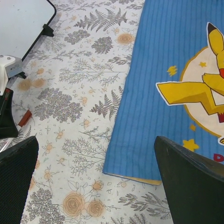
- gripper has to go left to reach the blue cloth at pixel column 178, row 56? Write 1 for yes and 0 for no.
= 0
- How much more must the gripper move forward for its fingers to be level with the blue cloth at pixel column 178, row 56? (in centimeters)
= 31
